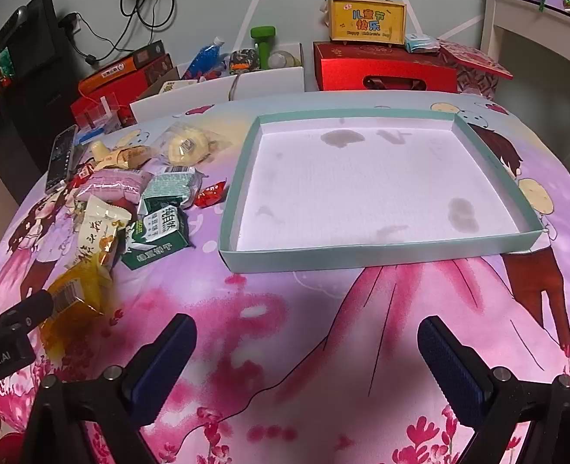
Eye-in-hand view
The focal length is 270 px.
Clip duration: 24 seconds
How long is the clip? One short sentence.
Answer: The clip is 24 seconds long.
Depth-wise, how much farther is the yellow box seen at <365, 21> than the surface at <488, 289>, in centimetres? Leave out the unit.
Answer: 34.8
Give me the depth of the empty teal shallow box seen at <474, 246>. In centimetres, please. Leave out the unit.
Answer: 18.0
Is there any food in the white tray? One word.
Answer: No
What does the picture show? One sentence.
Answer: A table with a pink and purple floral cloth holds a pile of packaged items beside an empty white tray with a grey-green rim, with boxes behind and black gripper fingers in front.
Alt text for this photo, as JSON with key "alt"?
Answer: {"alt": "Robot gripper over a pink floral tablecloth with wrapped snacks and an empty tray"}
